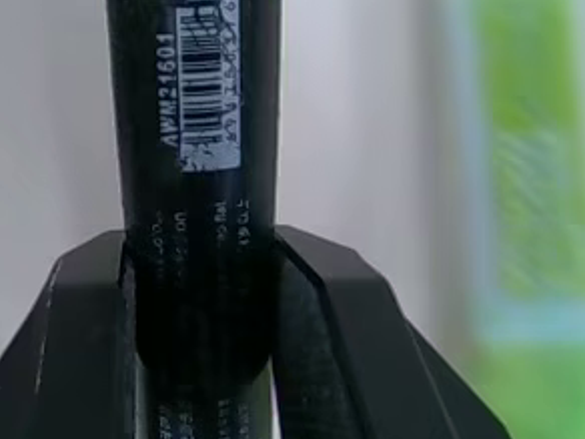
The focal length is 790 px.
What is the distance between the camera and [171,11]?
0.244ft

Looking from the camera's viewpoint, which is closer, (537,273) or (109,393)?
(109,393)

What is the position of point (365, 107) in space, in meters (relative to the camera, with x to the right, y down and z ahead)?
(0.012, -0.019, 0.139)

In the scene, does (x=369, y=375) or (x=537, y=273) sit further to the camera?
(x=537, y=273)

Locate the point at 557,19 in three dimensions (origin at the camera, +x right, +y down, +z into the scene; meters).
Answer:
(0.044, -0.033, 0.139)

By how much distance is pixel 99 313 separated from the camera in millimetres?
72

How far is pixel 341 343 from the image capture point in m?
0.071

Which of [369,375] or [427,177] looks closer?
[369,375]

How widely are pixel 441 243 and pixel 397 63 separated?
0.031 meters

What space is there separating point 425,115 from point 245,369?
0.213ft

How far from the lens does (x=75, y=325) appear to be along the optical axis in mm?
70

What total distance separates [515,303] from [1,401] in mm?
95

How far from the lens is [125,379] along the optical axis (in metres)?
0.066

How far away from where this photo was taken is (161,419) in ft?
0.304

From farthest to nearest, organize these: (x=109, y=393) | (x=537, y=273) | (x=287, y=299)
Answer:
(x=537, y=273), (x=287, y=299), (x=109, y=393)

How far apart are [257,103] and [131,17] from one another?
1.6 centimetres

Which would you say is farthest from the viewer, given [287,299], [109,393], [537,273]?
[537,273]

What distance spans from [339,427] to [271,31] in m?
0.040

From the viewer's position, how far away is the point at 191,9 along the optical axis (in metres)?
0.074

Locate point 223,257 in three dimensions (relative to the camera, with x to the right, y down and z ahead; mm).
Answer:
(-7, 4, 84)

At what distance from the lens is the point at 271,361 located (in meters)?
0.096

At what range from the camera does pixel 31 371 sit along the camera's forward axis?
65 millimetres

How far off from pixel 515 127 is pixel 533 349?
0.120 ft
